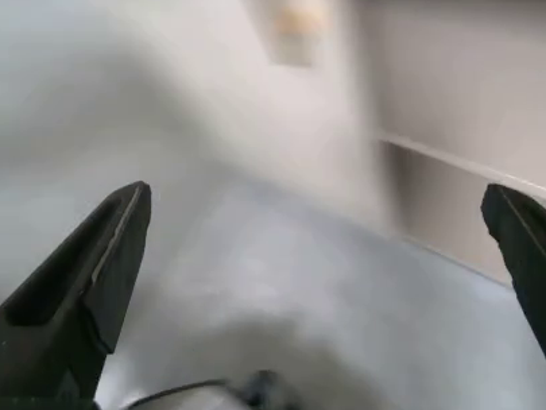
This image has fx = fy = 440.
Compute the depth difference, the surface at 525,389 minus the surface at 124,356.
My estimate is -302 mm.
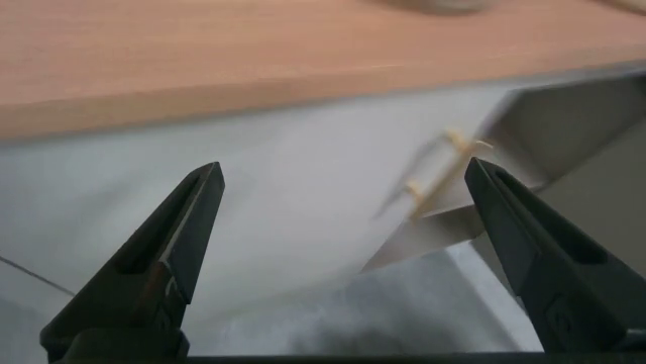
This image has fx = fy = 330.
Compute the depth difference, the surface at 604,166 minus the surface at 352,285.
My estimate is -328 mm.
